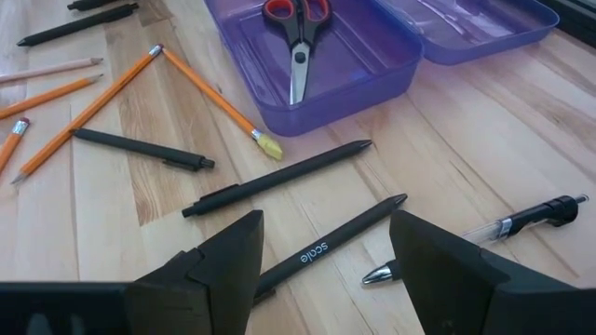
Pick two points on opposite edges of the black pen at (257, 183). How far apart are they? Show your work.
Physical size ≈ 14.4 cm
Opposite edges: (183, 212), (371, 141)
Size in pixels = sqrt((371 - 183)^2 + (212 - 141)^2) = 201 px
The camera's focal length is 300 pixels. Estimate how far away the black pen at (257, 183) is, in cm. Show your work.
Distance = focal length * physical size / size in pixels = 300 * 14.4 / 201 = 21.5 cm
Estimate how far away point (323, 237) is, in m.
0.190
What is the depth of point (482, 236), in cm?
18.4
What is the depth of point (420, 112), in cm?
24.4
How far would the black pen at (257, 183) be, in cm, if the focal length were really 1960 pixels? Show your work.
Distance = focal length * physical size / size in pixels = 1960 * 14.4 / 201 = 140.4 cm
